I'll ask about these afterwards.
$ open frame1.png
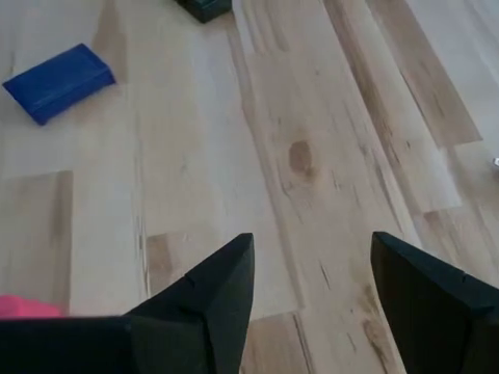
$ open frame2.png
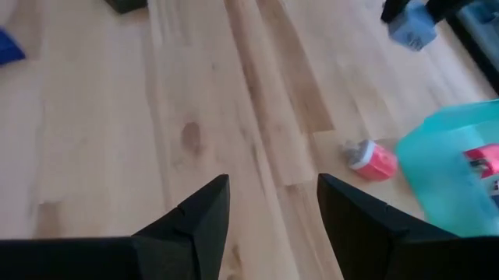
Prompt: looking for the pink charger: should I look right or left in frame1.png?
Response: Left.

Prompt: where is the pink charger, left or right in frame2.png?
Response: Right.

